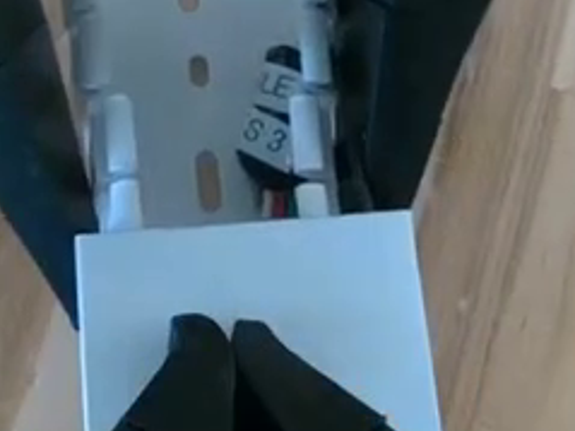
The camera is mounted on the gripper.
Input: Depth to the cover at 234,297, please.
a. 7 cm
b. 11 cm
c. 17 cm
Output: b
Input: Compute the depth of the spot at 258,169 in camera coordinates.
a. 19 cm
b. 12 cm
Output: b
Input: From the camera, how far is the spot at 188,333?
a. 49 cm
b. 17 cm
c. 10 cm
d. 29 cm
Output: c
